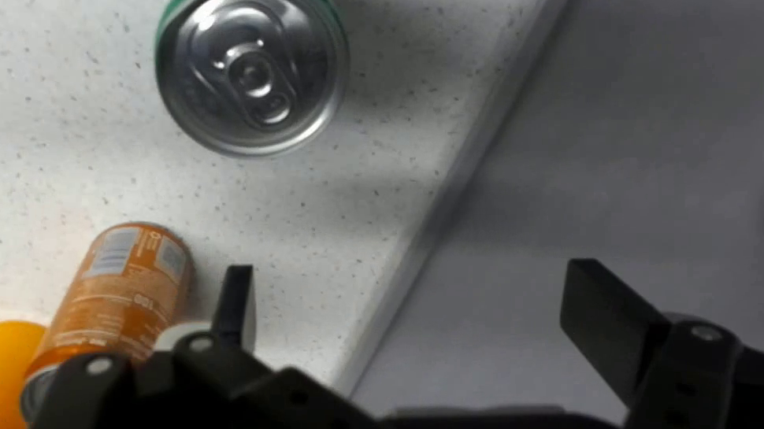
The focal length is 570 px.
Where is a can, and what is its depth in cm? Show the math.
Position in the image: (252, 42)
Edges: (156, 50), (347, 50)
Apparent size = 347 - 156 = 191 px
Real size ≈ 5.2 cm
Distance from the camera = focal length · real size / apparent size = 570 · 5.2 / 191 = 15.5 cm
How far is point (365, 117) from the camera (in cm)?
28.1
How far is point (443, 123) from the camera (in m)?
0.284
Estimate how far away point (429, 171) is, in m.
0.298
